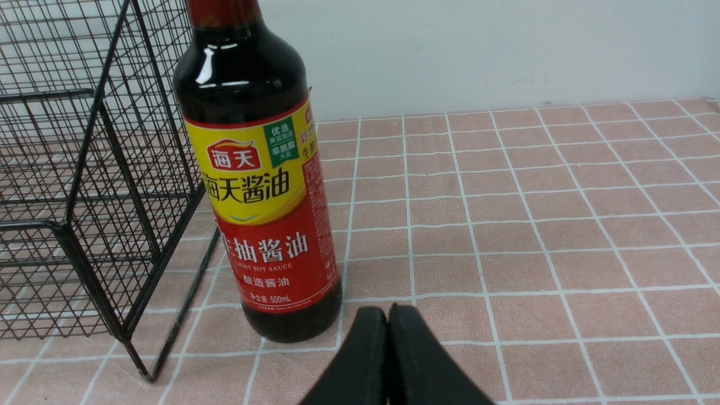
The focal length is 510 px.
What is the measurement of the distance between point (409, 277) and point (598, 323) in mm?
124

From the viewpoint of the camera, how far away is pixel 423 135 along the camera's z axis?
55.2 centimetres

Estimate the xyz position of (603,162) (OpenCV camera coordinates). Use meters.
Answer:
(0.214, -0.045, 0.472)

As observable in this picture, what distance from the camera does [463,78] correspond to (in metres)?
0.577

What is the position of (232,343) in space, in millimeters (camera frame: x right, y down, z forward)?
(-89, 85, 328)

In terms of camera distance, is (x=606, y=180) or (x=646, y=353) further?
(x=606, y=180)

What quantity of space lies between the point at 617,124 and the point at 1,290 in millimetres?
579

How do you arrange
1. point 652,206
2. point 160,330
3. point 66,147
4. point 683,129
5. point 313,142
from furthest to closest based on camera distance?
point 66,147 > point 683,129 > point 652,206 > point 160,330 > point 313,142

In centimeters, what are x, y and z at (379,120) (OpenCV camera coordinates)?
(1.0, -10.7, 59.7)

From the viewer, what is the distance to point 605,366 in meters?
0.289

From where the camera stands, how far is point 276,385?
11.71 inches

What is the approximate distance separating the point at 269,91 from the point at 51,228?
10.0cm

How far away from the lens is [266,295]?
28.8cm

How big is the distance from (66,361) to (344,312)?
0.180m

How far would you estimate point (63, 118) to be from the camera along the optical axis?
1.992ft

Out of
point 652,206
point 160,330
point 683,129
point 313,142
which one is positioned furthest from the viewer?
point 683,129

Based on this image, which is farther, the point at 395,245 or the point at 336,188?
the point at 336,188

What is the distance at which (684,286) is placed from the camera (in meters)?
0.335

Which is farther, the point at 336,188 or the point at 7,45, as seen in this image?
the point at 7,45

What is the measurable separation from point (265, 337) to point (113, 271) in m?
0.158

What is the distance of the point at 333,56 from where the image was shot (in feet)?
1.858

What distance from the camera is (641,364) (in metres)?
0.289

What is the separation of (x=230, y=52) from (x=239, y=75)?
1.1cm
